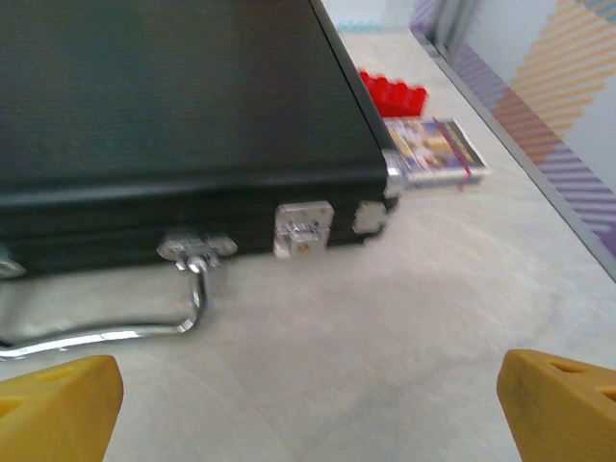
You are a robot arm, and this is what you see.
Projected onto the approach axis, the distance from the fingertips to the black case at pixel 173,115 comes to 4.8 inches.
With respect to the gripper tips, the lateral displacement of the black case at pixel 173,115 is 2.6 inches left.
